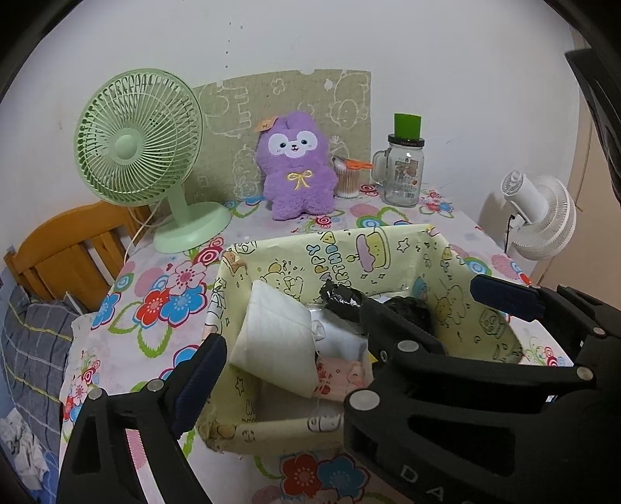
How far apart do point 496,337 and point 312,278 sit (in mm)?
164

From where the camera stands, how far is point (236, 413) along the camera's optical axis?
12.4 centimetres

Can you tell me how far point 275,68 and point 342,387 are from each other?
21.37 inches

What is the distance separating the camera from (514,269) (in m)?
0.289

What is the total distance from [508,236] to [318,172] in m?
0.596

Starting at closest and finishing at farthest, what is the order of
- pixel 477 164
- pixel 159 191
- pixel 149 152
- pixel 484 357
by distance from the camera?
pixel 484 357, pixel 149 152, pixel 159 191, pixel 477 164

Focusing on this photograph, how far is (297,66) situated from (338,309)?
1.571ft

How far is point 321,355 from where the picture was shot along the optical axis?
20.4cm

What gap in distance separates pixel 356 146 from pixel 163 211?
488mm

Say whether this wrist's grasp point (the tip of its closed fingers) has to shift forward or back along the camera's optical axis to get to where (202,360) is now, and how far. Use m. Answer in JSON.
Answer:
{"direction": "back", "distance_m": 0.043}

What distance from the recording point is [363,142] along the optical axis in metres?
0.485

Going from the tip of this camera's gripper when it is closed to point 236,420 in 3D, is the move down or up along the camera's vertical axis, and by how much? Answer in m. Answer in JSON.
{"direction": "down", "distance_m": 0.055}

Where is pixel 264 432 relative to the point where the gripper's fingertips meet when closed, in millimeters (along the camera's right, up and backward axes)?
(-21, -37, 43)

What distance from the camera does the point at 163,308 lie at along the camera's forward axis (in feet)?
0.916

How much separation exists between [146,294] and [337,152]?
0.476 m

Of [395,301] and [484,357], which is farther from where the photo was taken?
[395,301]

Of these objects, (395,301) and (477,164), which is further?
(477,164)

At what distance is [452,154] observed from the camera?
518 mm

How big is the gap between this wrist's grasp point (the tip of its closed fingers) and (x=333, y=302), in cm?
6.5

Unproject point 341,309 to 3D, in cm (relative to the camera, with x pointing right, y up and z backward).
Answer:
(2.3, -3.1, -19.1)

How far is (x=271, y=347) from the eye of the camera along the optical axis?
0.158 metres

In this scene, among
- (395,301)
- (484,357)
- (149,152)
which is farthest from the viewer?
(149,152)

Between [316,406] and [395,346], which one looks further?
[316,406]

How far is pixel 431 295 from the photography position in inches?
8.11

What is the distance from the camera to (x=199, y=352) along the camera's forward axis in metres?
0.092

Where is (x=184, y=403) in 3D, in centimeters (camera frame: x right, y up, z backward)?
(-4.6, -4.8, -6.7)

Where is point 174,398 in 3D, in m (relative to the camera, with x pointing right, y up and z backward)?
(-0.049, -0.045, -0.065)
